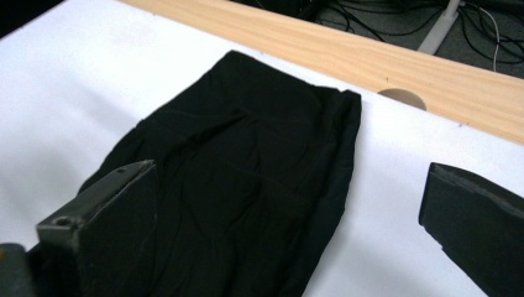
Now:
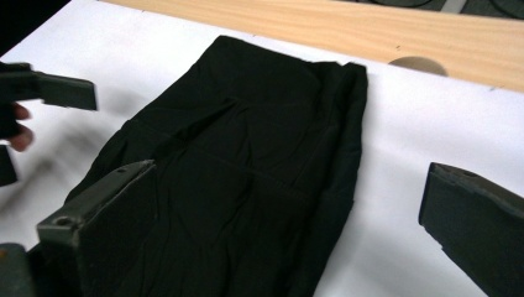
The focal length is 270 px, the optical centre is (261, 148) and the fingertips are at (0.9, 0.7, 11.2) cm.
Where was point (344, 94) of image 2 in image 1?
[341, 117]
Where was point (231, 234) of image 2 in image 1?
[239, 229]
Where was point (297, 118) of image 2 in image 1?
[300, 133]
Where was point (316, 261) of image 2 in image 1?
[312, 257]
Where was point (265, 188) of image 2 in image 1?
[272, 192]
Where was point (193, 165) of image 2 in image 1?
[205, 166]
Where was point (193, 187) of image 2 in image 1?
[205, 186]
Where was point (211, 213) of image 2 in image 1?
[221, 210]
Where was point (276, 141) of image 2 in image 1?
[282, 152]
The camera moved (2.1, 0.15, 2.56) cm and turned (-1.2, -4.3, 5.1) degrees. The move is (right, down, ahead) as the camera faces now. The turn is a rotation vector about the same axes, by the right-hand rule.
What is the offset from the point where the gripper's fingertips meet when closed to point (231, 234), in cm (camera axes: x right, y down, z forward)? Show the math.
Match in image 1: (239, 229)
Lens distortion: small
Without the rotation = (239, 229) rotated by (1.2, 4.3, -5.1) degrees = (266, 223)
Shift in x = 266 - 231 = 35 px
Pixels from centre = 266 - 261 = 5 px
Depth = (focal length * move right - pixels from centre * move ahead) / shift = (270 * 2.1 - 5 * 2.56) / 35 = (567 - 12.8) / 35 = 554.2 / 35 = 15.8 cm
Right of the camera = (x - centre x) * depth / focal length = (231 - 261) * 15.8 / 270 = -1.8 cm
Down from the camera = (y - centre y) * depth / focal length = (234 - 148) * 15.8 / 270 = 5.0 cm
Offset = (right, down, depth) - fingertips = (-1.8, 5.0, 15.8) - (0.9, 0.7, 11.2) = (-2.7, 4.3, 4.6) cm
Is that point where the fingertips would close? no
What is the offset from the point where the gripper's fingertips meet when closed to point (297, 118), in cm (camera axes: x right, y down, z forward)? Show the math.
Match in image 1: (300, 133)
Lens distortion: small
Without the rotation = (300, 133) rotated by (1.2, 4.3, -5.1) degrees = (319, 123)
Shift in x = 319 - 297 = 22 px
Pixels from centre = 319 - 261 = 58 px
Depth = (focal length * move right - pixels from centre * move ahead) / shift = (270 * 2.1 - 58 * 2.56) / 22 = (567 - 148.48) / 22 = 418.52 / 22 = 19.0 cm
Right of the camera = (x - centre x) * depth / focal length = (297 - 261) * 19.0 / 270 = 2.5 cm
Down from the camera = (y - centre y) * depth / focal length = (118 - 148) * 19.0 / 270 = -2.1 cm
Offset = (right, down, depth) - fingertips = (2.5, -2.1, 19.0) - (0.9, 0.7, 11.2) = (1.6, -2.8, 7.8) cm
Is that point where the fingertips would close? no
